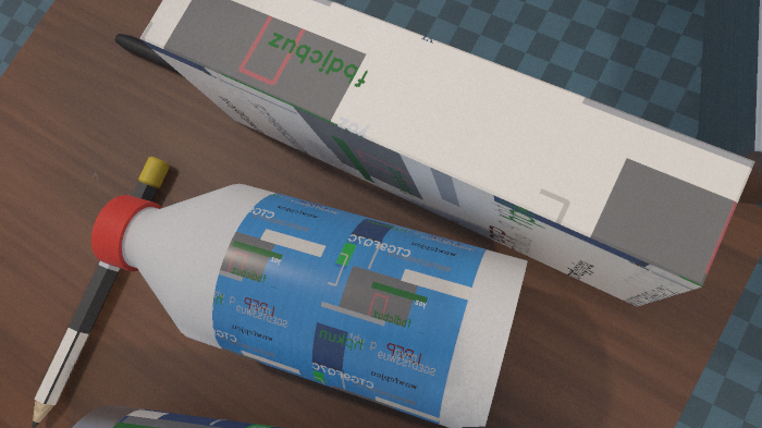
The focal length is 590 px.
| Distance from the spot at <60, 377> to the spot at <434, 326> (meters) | 0.19 metres |
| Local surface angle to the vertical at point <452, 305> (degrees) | 77° |
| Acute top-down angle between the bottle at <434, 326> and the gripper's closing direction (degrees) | 19° |
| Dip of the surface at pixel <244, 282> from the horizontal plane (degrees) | 10° |
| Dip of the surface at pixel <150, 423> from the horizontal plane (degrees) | 68° |
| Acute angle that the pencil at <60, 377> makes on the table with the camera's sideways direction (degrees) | 68° |
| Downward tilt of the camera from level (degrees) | 73° |
